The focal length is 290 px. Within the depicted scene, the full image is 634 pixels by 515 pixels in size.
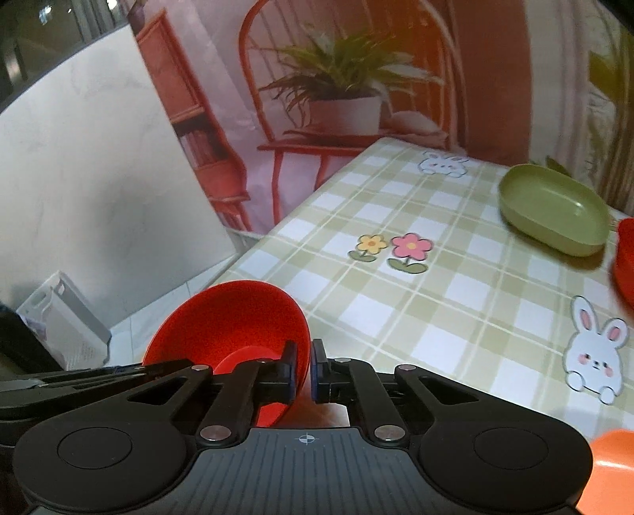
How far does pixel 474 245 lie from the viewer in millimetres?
264

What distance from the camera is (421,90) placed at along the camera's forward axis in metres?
0.383

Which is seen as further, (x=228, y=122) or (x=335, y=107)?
(x=228, y=122)

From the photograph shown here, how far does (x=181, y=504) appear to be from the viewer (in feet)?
0.114

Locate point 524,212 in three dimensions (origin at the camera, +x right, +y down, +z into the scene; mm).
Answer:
(257, -75, 270)

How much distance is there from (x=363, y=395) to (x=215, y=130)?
75.8 centimetres

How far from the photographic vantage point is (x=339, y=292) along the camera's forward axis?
268 millimetres

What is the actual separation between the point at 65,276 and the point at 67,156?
46.9 centimetres

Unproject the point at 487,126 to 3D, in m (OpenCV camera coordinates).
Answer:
(0.298, -0.243, 0.365)

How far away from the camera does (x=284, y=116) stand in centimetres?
56.3

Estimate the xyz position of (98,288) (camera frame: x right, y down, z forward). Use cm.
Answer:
(-83.8, 5.0, 100.5)

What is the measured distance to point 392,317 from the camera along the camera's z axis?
23.6cm

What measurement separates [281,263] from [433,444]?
27.3cm

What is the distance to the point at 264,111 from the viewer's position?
0.569m

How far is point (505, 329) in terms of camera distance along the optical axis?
19.7cm

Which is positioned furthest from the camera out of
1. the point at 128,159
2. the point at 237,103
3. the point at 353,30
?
the point at 128,159

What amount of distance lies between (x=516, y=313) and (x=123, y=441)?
10.52 inches

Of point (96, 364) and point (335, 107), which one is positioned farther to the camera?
point (96, 364)

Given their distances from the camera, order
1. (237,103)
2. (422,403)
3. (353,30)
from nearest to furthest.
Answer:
1. (422,403)
2. (353,30)
3. (237,103)

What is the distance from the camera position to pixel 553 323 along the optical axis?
0.183 meters

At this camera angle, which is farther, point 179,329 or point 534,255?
point 534,255

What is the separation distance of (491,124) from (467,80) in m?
0.083

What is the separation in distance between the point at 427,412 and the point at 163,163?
1.058m
